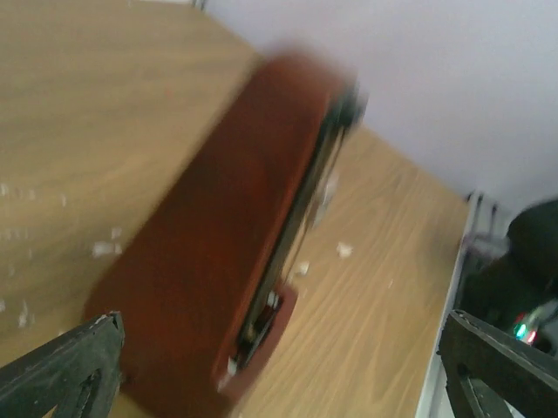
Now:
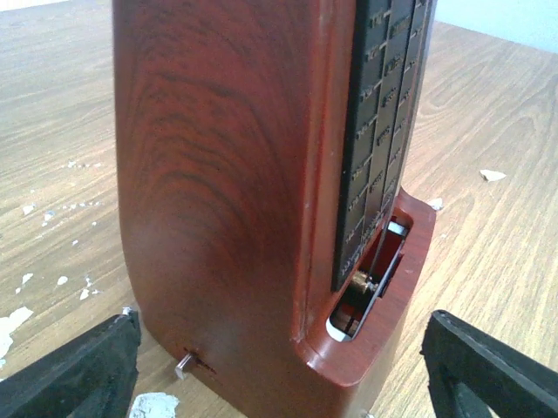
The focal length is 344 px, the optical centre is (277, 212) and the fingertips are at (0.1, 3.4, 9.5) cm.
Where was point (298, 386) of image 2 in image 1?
[204, 399]
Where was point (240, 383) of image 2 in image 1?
[161, 396]
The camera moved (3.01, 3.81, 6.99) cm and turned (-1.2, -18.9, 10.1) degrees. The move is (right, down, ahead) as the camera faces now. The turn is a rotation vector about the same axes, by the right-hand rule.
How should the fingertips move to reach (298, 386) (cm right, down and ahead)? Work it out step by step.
Same point in image 1: (204, 399)
Lens distortion: small
With the camera's turn undone = (204, 399) rotated by (1.2, 18.9, -10.1) degrees = (351, 390)
Shift in x = 351 − 298 = 53 px
Pixels from centre = 351 − 277 = 74 px
Depth = (focal length × move right − pixels from centre × move ahead) ÷ shift = (344 × 3.01 − 74 × 6.99) ÷ 53 = (1035.44 − 517.26) ÷ 53 = 518.18 ÷ 53 = 9.8 cm
Right of the camera = (x − centre x) × depth ÷ focal length = (298 − 277) × 9.8 ÷ 344 = 0.6 cm
Down from the camera = (y − centre y) × depth ÷ focal length = (386 − 212) × 9.8 ÷ 344 = 5.0 cm
From the fingertips = (right, down, depth) − fingertips = (0.6, 5.0, 9.8) − (0.1, 3.4, 9.5) = (0.5, 1.6, 0.3) cm
Between the fingers? maybe
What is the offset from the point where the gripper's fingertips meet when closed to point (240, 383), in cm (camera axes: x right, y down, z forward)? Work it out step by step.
Same point in image 1: (161, 396)
Lens distortion: small
With the camera's turn undone = (161, 396) rotated by (1.2, 18.9, -10.1) degrees = (310, 387)
Shift in x = 310 − 240 = 70 px
Pixels from centre = 310 − 277 = 33 px
Depth = (focal length × move right − pixels from centre × move ahead) ÷ shift = (344 × 3.01 − 33 × 6.99) ÷ 70 = (1035.44 − 230.67) ÷ 70 = 804.77 ÷ 70 = 11.5 cm
Right of the camera = (x − centre x) × depth ÷ focal length = (240 − 277) × 11.5 ÷ 344 = -1.2 cm
Down from the camera = (y − centre y) × depth ÷ focal length = (383 − 212) × 11.5 ÷ 344 = 5.7 cm
From the fingertips = (right, down, depth) − fingertips = (-1.2, 5.7, 11.5) − (0.1, 3.4, 9.5) = (-1.3, 2.3, 2.0) cm
Between the fingers? no
